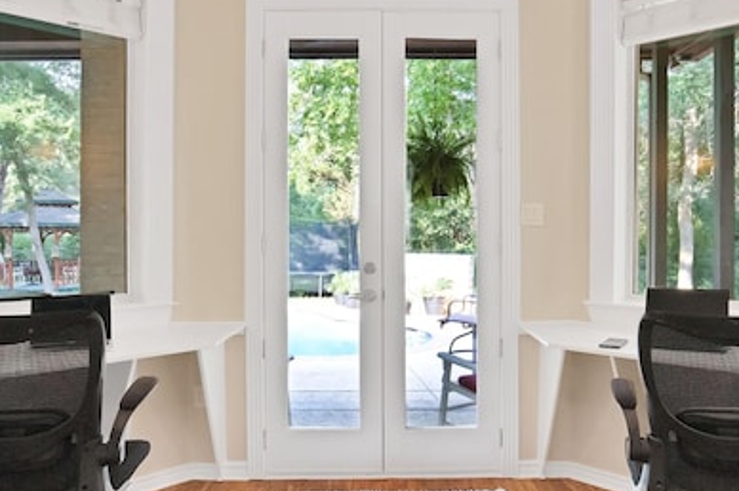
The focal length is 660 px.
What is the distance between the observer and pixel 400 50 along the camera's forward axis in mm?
3212

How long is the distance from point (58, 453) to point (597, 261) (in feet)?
7.76

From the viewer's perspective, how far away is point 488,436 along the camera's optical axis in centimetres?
321

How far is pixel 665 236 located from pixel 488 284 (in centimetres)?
85

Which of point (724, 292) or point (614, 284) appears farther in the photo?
point (614, 284)

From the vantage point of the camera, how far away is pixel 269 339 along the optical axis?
10.6 ft

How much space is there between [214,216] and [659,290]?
202cm

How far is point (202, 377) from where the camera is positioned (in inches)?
120

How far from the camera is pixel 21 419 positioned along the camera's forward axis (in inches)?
72.4

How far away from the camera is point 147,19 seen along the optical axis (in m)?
3.10

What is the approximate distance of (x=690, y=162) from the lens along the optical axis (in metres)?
2.94

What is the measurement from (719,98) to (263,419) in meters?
2.56

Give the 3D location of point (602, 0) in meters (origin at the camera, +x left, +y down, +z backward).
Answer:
(-1.10, -1.15, -3.08)

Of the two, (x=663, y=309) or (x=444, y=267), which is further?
(x=444, y=267)

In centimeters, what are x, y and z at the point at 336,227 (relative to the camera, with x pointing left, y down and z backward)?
(16, -9, -323)

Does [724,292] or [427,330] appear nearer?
[724,292]

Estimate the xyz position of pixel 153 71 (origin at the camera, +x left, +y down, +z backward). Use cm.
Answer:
(100, -81, -312)

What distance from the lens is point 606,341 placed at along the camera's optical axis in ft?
8.85

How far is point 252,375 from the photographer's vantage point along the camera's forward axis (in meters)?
3.22

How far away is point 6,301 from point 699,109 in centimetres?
309

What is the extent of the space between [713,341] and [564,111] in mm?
1706
